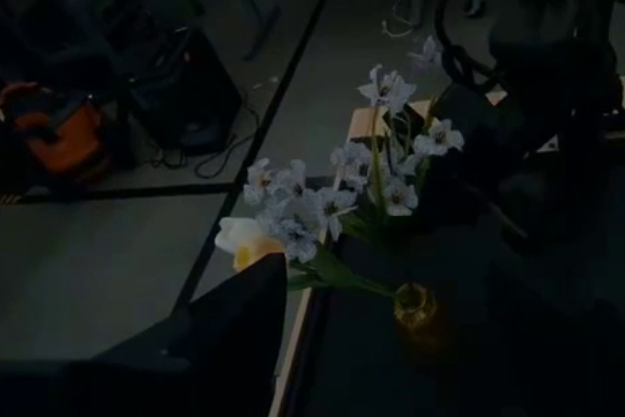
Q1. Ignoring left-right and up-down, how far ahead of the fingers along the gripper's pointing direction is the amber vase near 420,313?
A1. About 320 mm, forward only.

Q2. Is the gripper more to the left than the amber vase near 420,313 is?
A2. Yes

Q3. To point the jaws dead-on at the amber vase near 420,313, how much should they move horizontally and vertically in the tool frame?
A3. Go 65 mm to the right and 230 mm down.

